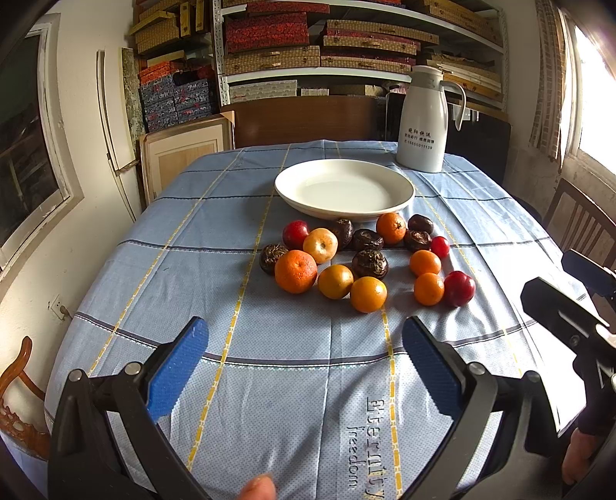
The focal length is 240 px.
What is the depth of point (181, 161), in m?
1.209
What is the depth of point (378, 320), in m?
0.229
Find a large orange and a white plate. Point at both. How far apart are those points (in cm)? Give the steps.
Large orange: at (296, 268), depth ≈ 24.3 cm
White plate: at (354, 190), depth ≈ 44.6 cm
Difference in the image plane ≈ 17.4 cm
Depth difference = 44.6 - 24.3 = 20.3 cm
Total distance = √(difference in the image plane² + depth difference²) = √(17.4² + 20.3²) = 26.7 cm
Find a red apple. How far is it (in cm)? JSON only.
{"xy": [458, 285], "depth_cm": 21.8}
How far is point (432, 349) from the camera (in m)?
0.079
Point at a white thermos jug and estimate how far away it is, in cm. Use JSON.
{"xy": [422, 137], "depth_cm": 50.5}
